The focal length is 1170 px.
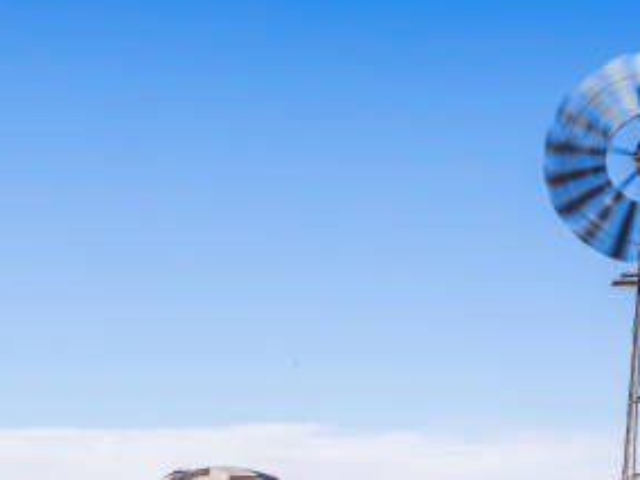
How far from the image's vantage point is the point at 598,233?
2896cm

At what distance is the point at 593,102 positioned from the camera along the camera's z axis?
28.0 metres

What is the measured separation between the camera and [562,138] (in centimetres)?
2867

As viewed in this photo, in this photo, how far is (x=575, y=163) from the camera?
2871 centimetres

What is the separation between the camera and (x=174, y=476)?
26.7 metres
